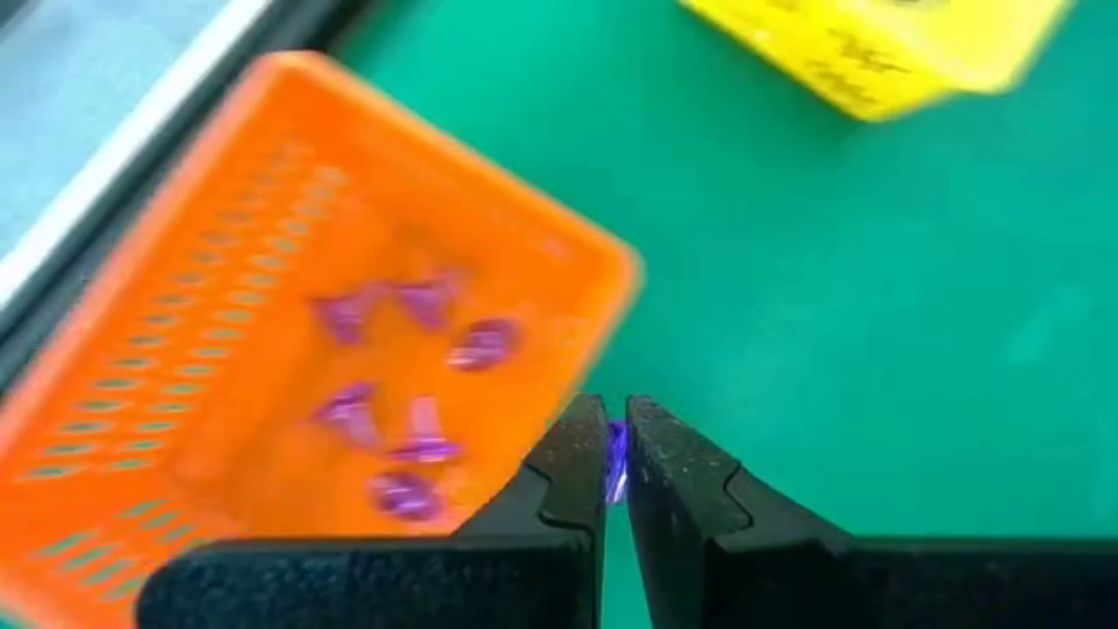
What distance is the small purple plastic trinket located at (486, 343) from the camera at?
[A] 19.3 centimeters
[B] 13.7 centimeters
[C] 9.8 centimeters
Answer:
A
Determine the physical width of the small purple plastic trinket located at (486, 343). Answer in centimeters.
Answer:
2.1 centimeters.
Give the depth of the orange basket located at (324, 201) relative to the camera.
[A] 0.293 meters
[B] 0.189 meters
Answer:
B
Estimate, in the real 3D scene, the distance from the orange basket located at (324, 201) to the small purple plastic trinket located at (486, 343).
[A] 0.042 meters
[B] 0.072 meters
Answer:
B
